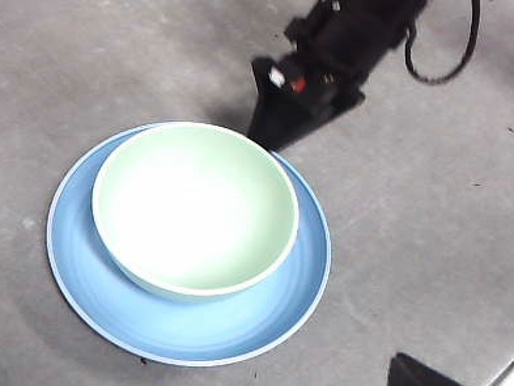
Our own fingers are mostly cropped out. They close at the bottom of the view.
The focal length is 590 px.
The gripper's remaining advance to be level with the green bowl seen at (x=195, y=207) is 12.3 inches.
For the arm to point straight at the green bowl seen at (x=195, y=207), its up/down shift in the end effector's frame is 2.6 inches down.
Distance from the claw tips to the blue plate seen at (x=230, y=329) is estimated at 11.2 inches.
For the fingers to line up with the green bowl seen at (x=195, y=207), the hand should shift 0.6 inches to the right.
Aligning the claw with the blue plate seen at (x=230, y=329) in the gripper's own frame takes 1.5 inches to the right and 5.2 inches down.
